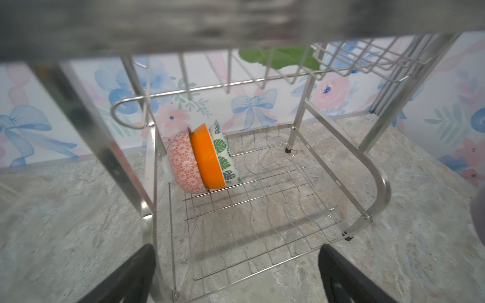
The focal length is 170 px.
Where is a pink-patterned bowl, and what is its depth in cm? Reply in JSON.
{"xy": [184, 167], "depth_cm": 25.7}
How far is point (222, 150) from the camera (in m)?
0.27
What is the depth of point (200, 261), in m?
0.29
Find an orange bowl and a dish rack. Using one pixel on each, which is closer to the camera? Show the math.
Orange bowl: at (204, 150), depth ~ 26.5 cm
Dish rack: at (276, 197), depth ~ 38.1 cm
Compare the depths: 26.5 < 38.1
Closer: orange bowl
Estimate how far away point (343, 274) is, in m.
0.07
